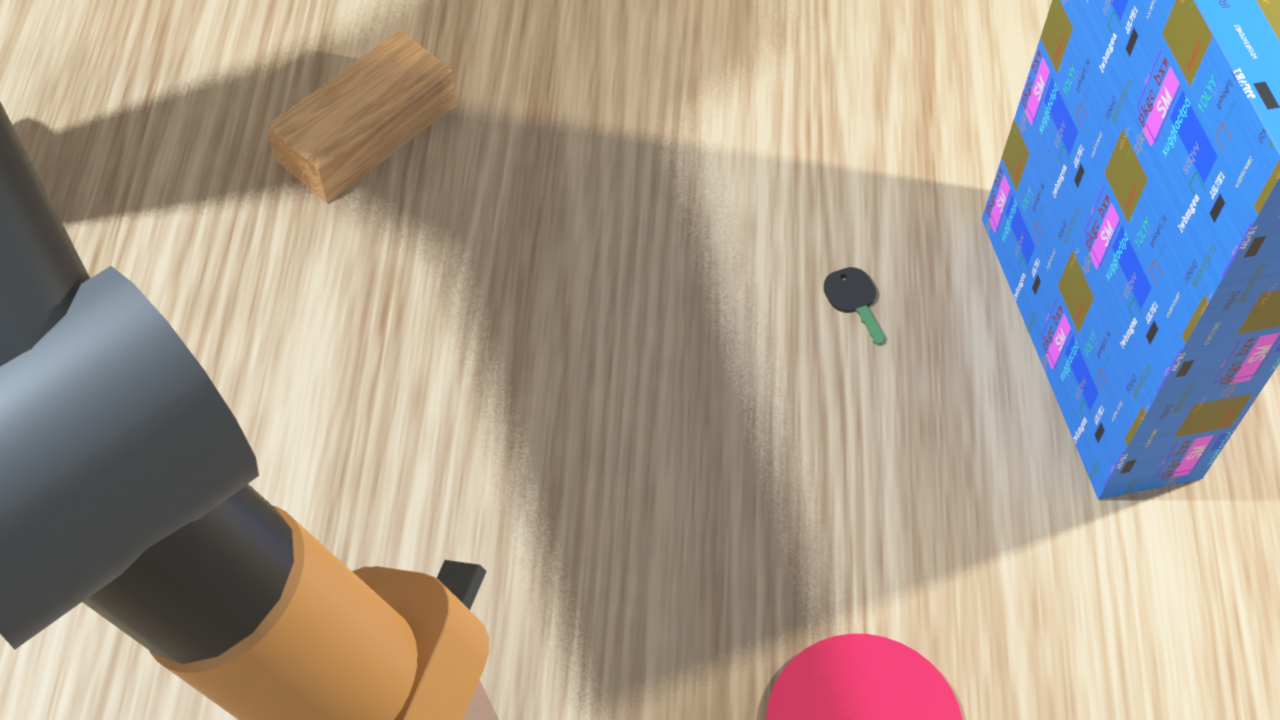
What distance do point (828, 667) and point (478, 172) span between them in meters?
0.37

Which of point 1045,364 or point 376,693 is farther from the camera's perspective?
point 1045,364

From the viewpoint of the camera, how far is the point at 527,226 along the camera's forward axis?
94.9 centimetres

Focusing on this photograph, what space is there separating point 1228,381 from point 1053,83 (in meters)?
0.17

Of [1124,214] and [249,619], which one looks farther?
[1124,214]

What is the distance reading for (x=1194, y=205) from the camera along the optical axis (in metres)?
0.69

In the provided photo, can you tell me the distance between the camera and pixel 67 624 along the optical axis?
0.81m

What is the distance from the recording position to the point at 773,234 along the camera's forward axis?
3.111ft

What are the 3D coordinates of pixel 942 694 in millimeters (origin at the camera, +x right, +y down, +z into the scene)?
(150, 166, 795)

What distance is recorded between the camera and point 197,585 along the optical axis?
1.434 ft

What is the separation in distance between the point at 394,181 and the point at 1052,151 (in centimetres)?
38.5

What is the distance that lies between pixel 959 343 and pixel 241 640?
54.8 centimetres

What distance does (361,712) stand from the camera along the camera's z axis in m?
0.49

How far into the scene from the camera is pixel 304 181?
958mm

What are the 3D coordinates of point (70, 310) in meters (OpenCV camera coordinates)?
(-0.146, -0.013, 0.411)

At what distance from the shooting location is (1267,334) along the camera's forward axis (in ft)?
2.42

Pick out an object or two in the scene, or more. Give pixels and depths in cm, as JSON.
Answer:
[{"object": "key", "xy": [853, 297], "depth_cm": 92.1}]

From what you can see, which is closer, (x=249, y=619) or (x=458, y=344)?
(x=249, y=619)
